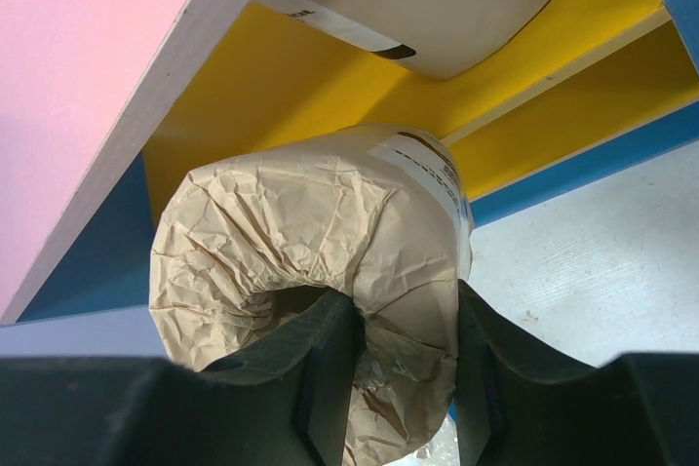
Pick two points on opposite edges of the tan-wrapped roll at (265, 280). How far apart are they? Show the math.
True size: about 9.1 cm
Opposite edges: (151, 265), (457, 306)
Apparent size = sqrt((457 - 151)^2 + (306 - 265)^2) = 309 px
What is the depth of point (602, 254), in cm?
42.2
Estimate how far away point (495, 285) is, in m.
0.501
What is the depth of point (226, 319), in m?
0.127
